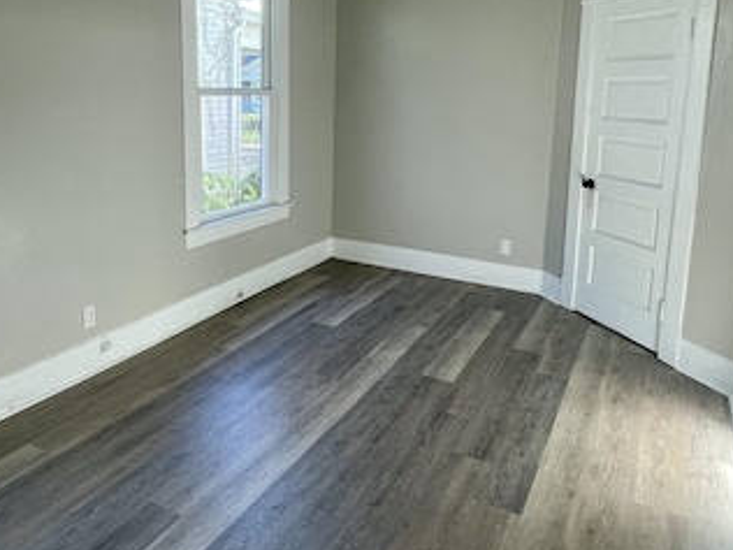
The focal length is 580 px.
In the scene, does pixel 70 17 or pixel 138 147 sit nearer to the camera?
pixel 70 17

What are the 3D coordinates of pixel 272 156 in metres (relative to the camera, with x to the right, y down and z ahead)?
(-0.68, -0.86, 4.03)

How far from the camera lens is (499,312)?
3.96 m

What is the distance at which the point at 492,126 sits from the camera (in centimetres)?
411

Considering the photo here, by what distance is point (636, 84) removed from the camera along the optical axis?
10.7 ft

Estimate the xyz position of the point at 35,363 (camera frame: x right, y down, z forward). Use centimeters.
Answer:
(-148, 37, 259)

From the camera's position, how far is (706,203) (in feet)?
9.88

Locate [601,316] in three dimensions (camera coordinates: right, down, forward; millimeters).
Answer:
(1410, 205, 3805)

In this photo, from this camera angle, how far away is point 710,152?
2943 mm

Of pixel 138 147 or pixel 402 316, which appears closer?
pixel 138 147

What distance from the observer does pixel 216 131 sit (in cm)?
348

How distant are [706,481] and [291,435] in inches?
62.0

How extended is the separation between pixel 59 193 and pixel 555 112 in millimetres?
3079

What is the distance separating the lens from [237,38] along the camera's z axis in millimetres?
3476

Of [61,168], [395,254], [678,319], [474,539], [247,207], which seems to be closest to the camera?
[474,539]

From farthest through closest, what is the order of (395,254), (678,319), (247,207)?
(395,254), (247,207), (678,319)

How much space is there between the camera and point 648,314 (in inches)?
136

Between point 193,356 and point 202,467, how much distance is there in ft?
3.03

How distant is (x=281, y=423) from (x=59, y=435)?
0.91 m

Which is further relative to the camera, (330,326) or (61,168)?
(330,326)

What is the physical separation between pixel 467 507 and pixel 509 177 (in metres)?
2.53

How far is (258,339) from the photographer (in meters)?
3.37

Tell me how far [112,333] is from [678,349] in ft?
9.49
